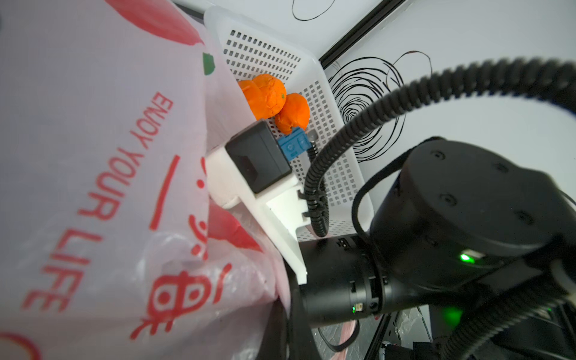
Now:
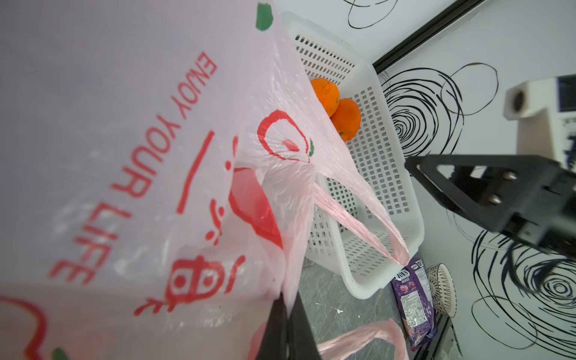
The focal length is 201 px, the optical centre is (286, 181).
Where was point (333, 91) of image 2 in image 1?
[278, 87]
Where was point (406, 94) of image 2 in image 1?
[357, 82]
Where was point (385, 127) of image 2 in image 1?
[334, 119]
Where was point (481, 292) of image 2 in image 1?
hidden
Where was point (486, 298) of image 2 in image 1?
hidden
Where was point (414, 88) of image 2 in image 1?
[363, 76]
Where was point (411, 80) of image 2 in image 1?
[360, 69]
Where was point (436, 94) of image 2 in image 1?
[383, 81]
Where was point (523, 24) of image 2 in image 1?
[448, 15]
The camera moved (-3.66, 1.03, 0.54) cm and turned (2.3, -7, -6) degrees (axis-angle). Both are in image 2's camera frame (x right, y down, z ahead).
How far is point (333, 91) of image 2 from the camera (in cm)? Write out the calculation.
Match in image 1: (278, 87)
Lens distortion: small
Corrected for the turn = (278, 87) rotated by (-2.3, 7, 6) degrees = (312, 97)
Parallax in x = 312 - 333 = -21 px
Pixels from centre = 312 - 286 = 26 px
Depth = (focal length * move right - pixels from centre * move ahead) / parallax = (201 * (-3.66) - 26 * 0.54) / (-21) = (-735.66 - 14.04) / (-21) = -749.7 / (-21) = 35.7 cm
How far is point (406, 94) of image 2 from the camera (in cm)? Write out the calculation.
Match in image 1: (357, 82)
Lens distortion: small, but non-square pixels can throw off triangulation
Estimated depth ≈ 63.9 cm
